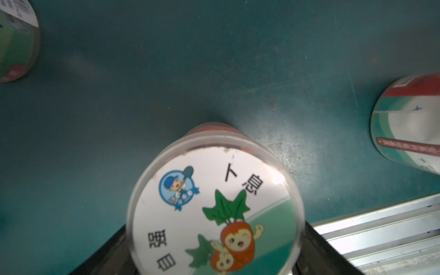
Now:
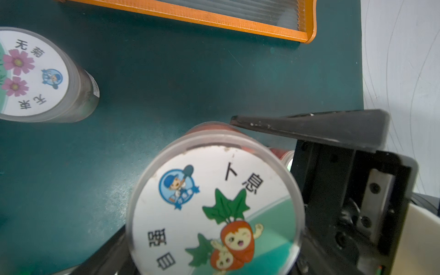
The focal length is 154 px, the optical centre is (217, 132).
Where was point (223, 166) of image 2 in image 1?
moved
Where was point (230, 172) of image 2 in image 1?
moved
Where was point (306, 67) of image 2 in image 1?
out of view
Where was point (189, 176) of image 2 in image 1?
moved
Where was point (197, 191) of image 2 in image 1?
moved
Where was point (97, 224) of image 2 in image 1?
[90, 229]
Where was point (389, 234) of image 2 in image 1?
moved
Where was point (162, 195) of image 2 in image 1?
moved
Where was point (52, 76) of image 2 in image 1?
out of view
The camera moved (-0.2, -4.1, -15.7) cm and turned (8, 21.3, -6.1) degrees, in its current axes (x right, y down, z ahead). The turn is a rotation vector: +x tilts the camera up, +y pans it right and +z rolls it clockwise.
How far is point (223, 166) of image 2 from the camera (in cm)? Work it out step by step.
In image 1: it moved, so can't triangulate
Depth ≈ 6.2 cm
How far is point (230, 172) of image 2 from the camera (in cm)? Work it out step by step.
In image 1: it moved, so can't triangulate
Depth ≈ 6.3 cm
